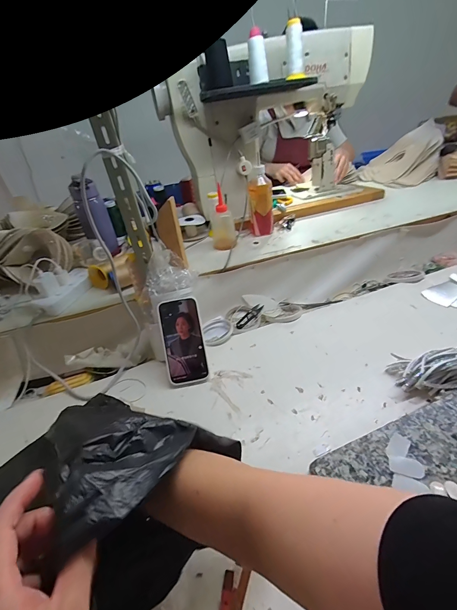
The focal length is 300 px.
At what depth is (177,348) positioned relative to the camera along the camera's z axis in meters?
0.59

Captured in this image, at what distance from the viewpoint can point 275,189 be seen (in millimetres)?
1224

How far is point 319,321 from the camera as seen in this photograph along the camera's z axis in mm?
700

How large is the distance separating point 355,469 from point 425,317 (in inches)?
16.49

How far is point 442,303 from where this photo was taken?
28.18 inches

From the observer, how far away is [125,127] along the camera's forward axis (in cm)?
96.1

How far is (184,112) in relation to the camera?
0.79 m

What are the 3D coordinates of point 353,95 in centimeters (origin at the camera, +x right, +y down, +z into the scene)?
(37.1, -62.1, 89.1)

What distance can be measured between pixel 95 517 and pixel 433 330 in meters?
0.70

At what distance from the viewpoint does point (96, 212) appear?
33.36 inches

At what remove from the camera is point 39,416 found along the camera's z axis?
1.889 feet

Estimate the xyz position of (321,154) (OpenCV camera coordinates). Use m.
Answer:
(0.307, -0.496, 0.992)

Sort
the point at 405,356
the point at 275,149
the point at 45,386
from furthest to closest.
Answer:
the point at 275,149 > the point at 45,386 > the point at 405,356

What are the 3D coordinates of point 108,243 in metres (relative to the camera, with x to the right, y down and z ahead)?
(-0.353, -0.183, 0.886)

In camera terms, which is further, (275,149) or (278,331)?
(275,149)

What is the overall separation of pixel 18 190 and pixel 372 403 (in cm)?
244.7

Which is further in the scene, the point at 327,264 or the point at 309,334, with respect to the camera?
the point at 327,264

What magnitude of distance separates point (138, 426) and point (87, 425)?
58 millimetres

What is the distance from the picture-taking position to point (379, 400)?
528mm

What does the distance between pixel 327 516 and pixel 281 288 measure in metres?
0.64

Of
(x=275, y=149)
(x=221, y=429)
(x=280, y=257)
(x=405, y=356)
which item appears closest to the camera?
(x=221, y=429)

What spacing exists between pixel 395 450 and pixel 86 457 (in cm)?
40.9

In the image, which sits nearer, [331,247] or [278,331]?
[278,331]
